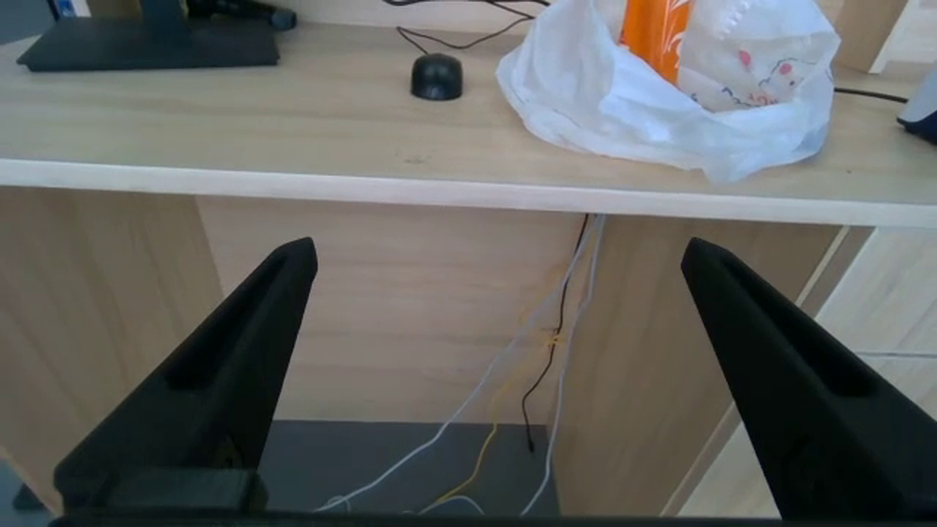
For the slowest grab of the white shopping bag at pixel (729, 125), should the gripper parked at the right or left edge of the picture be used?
left
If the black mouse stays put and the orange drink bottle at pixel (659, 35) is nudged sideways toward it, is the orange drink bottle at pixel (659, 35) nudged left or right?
left
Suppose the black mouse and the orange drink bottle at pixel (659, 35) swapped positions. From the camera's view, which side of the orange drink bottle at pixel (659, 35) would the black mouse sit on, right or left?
right
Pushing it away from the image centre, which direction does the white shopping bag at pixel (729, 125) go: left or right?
right
